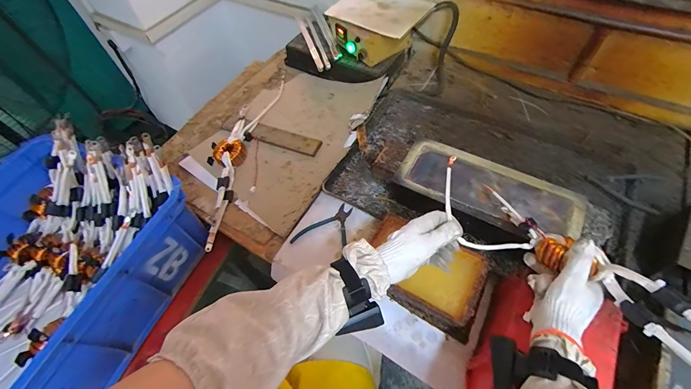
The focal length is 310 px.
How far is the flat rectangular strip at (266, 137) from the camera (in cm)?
85.0
